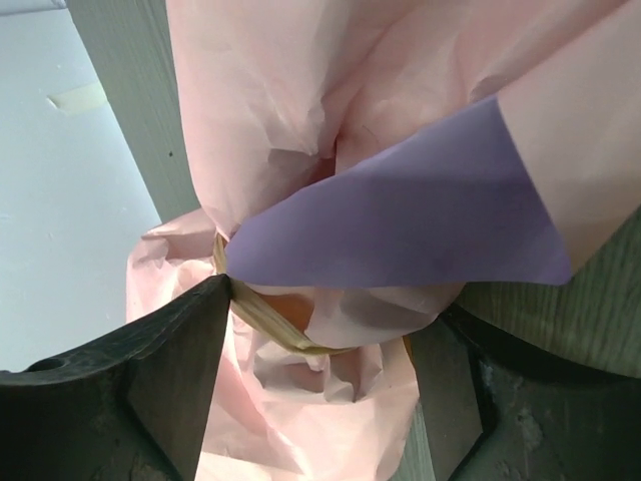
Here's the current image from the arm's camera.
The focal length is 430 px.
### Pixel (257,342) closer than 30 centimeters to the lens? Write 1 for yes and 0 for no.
1

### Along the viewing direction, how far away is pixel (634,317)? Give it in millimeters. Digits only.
107

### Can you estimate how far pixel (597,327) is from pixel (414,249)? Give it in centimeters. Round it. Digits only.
6

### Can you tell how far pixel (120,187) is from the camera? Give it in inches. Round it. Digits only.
17

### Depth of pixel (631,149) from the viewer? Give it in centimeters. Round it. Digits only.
7

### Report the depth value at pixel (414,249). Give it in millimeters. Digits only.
95

